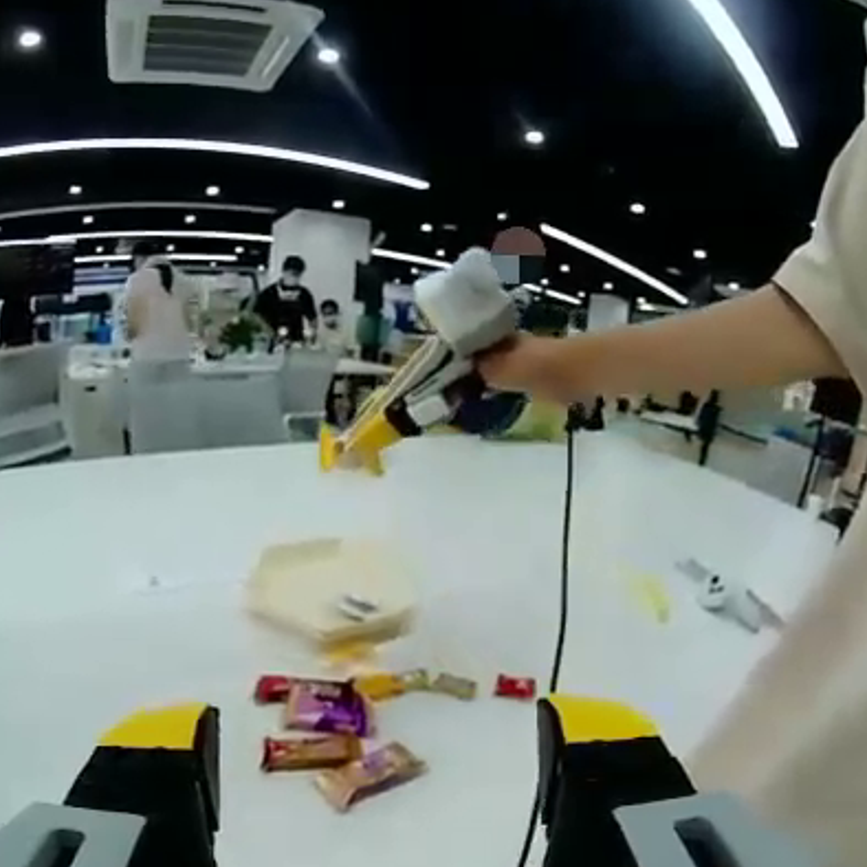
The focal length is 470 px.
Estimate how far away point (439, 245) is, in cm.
559.9
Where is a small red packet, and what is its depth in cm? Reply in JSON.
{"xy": [511, 687], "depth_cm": 43.6}
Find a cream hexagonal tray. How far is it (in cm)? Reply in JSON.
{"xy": [300, 582], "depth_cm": 60.0}
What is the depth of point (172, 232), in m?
5.241
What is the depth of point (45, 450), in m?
1.746
